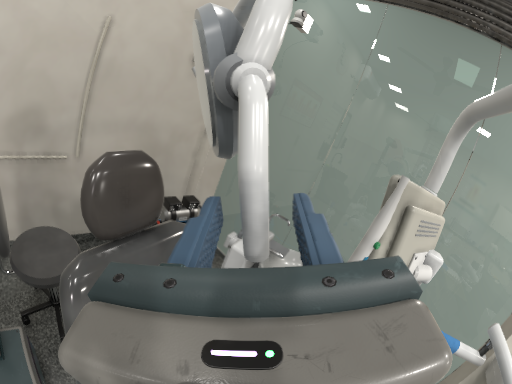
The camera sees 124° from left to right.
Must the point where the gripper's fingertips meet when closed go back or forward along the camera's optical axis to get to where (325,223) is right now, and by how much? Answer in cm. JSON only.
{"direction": "back", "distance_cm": 4.3}

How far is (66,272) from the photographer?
28.2 cm

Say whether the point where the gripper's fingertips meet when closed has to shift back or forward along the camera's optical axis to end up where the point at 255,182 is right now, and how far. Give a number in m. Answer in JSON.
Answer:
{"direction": "back", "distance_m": 0.032}

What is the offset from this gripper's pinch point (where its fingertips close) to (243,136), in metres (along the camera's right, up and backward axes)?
(-0.008, 0.042, 0.032)

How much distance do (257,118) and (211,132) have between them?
127 millimetres

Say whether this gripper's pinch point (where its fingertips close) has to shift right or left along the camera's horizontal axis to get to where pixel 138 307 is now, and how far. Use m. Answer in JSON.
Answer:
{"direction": "left", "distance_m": 0.037}

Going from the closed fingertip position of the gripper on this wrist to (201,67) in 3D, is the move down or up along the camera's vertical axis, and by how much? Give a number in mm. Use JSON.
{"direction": "up", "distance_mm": 140}

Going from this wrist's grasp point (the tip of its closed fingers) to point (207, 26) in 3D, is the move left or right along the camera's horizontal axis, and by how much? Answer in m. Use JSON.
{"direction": "left", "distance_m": 0.045}

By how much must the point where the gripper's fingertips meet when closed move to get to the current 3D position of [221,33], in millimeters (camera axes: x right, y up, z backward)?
(-31, 147, -7)

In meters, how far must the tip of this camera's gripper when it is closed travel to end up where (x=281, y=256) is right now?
0.649

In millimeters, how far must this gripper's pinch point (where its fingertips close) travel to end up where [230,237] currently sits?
947

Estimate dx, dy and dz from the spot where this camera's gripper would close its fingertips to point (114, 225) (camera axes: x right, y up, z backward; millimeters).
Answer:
(-250, -48, -199)

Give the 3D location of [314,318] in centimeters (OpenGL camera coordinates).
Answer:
(1.5, -3.3, -5.5)

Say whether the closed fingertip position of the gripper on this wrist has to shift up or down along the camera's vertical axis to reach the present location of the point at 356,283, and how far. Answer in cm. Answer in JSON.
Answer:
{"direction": "down", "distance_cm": 1.7}

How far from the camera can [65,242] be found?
863 mm

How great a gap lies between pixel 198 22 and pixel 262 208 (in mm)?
209

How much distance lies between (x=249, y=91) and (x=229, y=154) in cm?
13.1

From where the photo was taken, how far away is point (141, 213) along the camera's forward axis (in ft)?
1.361

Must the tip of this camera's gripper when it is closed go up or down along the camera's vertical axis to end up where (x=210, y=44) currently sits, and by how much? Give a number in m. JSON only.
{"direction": "up", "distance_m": 0.138}

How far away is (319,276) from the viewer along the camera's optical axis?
6.9 cm
